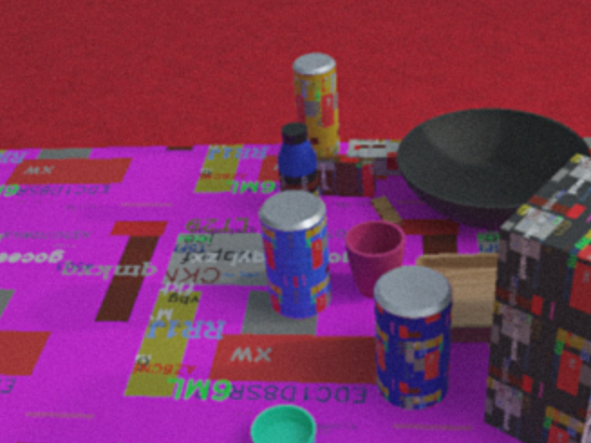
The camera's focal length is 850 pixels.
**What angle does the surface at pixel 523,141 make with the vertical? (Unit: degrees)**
38°

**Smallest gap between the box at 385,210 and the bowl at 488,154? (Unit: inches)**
1.2 in

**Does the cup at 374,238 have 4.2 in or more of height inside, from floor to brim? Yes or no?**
no

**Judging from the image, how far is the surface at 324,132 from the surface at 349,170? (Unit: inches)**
3.5 in

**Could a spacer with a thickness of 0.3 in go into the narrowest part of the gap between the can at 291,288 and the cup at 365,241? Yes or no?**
yes

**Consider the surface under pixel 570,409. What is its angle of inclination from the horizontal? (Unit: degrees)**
90°

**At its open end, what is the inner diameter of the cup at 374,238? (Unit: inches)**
2.2 in

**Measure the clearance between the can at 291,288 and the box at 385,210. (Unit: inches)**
4.8 in

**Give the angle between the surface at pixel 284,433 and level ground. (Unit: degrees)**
1°

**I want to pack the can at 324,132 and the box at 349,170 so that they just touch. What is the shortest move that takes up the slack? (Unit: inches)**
2.4 in

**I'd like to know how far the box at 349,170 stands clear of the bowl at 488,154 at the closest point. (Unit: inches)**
1.2 in

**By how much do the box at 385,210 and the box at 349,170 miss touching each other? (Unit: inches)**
0.5 in

